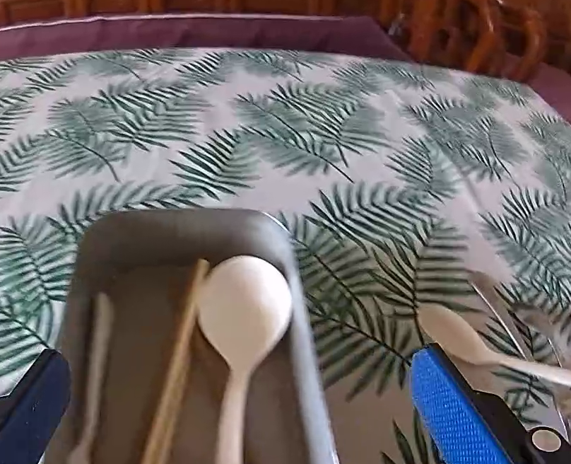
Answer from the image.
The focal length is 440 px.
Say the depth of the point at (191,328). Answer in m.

Somewhere near 0.245 m.

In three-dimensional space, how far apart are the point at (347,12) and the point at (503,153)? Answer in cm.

~87.6 cm

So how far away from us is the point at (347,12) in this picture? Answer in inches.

Roughly 45.8 in from the viewpoint.

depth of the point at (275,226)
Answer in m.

0.256 m from the camera.

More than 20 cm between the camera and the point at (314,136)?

yes

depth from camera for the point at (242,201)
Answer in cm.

34.9 cm from the camera.

